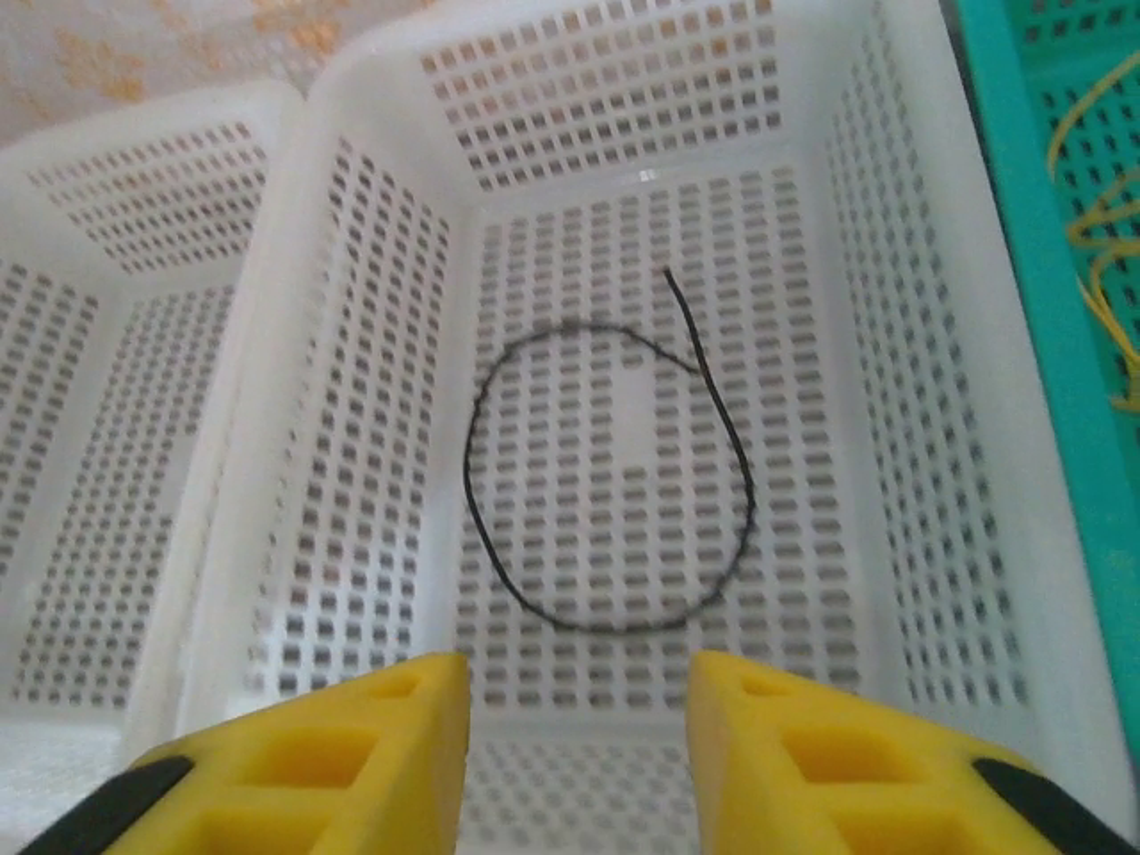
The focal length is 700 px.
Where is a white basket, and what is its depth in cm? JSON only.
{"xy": [496, 173], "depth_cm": 38.0}
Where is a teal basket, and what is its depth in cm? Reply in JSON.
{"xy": [1039, 54], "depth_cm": 31.8}
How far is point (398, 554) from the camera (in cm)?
30.9
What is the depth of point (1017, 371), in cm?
18.4
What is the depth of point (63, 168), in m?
0.398
